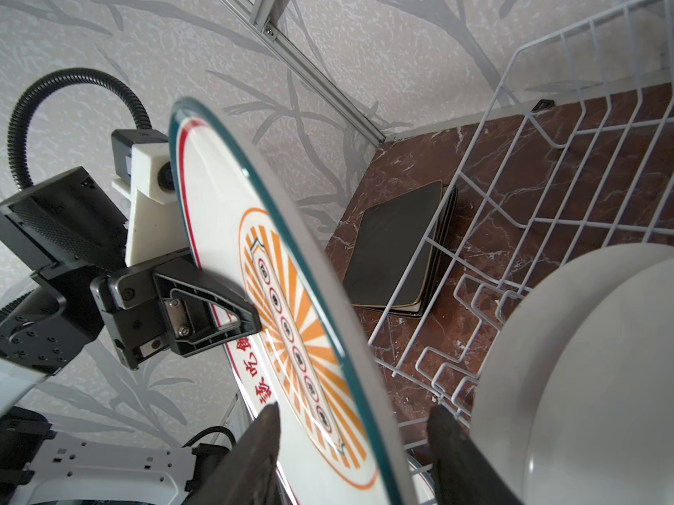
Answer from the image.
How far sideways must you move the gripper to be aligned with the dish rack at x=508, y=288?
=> 19.5 cm to the right
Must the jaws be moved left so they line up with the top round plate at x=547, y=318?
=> No
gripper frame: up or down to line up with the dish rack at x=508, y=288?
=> Down
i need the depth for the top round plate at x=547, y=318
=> 13.9 cm
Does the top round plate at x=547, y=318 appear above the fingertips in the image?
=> Yes
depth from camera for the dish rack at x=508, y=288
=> 34.4 cm
